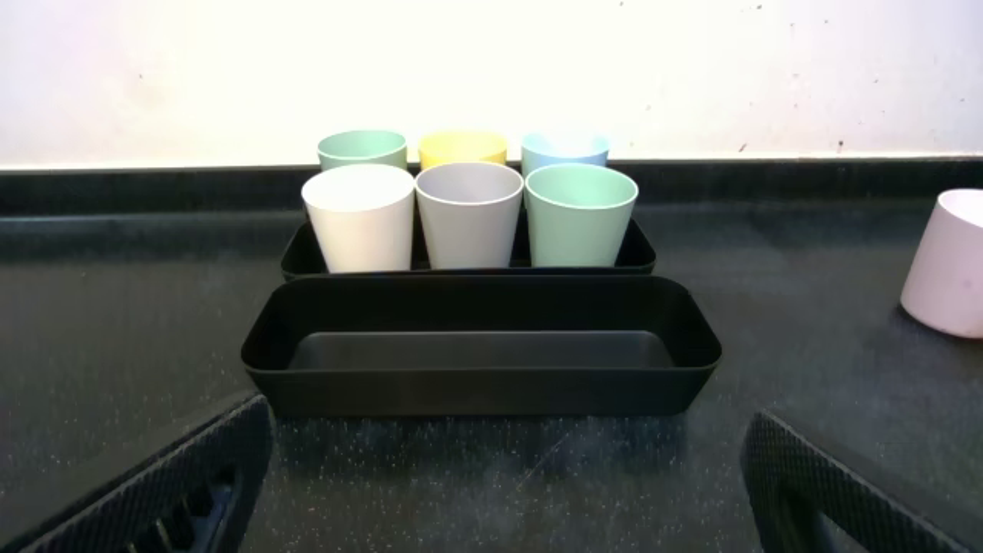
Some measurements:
Prompt: Tell me which of the yellow cup at (x=449, y=146) and the white cup at (x=360, y=194) is more distant from the lens.
Response: The yellow cup.

